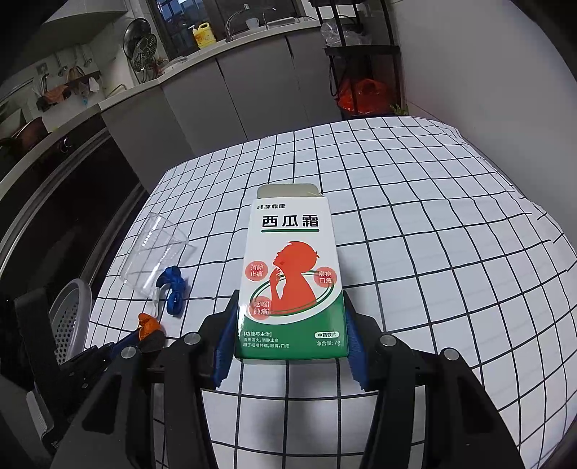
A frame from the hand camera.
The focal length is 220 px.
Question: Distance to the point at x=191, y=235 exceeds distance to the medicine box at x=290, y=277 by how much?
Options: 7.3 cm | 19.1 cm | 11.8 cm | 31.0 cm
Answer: 19.1 cm

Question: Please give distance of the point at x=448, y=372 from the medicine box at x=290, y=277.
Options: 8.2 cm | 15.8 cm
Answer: 8.2 cm

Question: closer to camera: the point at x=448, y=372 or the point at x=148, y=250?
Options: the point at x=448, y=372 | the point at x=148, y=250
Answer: the point at x=448, y=372

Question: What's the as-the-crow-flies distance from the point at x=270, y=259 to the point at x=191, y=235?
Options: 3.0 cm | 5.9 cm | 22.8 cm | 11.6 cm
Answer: 22.8 cm

